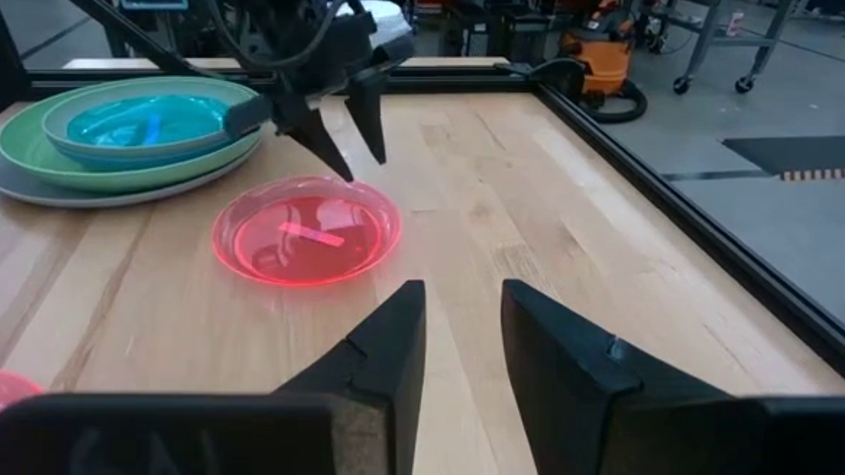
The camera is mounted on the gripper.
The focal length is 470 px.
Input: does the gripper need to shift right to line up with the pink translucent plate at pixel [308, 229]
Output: No
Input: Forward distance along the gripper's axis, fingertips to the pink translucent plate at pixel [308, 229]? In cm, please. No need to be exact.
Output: 29 cm
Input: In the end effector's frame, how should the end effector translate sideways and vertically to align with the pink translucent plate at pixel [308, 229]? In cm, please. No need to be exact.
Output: 10 cm to the left / 10 cm down
